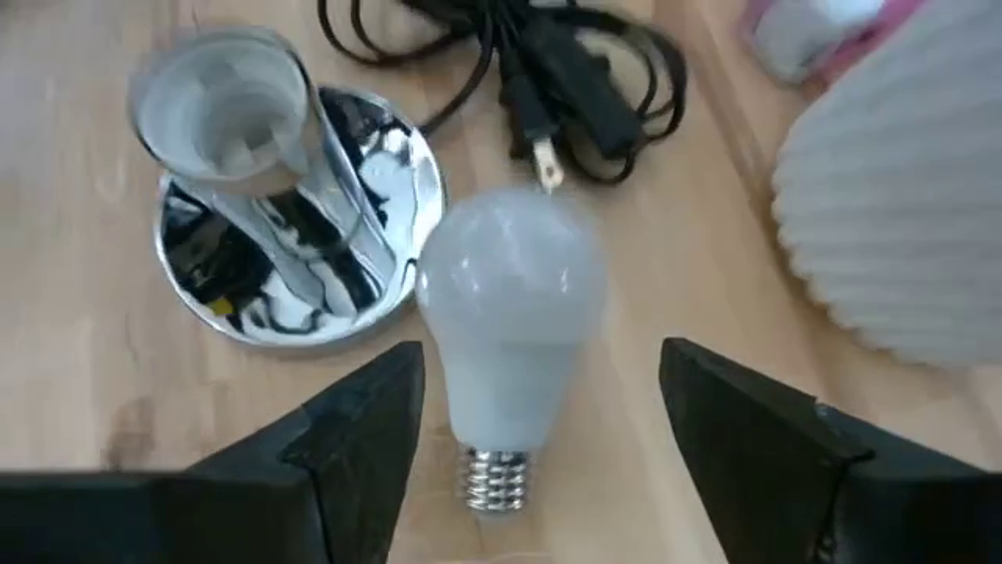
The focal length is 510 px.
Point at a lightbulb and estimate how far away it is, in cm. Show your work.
Position in the image: (512, 265)
Edge pixels: (444, 364), (592, 331)
Size in pixels = √((592 − 444)² + (364 − 331)²) = 152 px
Physical size ≈ 4.3 cm
Distance from the camera = focal length × physical size / size in pixels = 510 × 4.3 / 152 = 14.4 cm
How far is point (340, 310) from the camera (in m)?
0.164
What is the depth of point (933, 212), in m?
0.133
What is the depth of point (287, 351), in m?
0.172
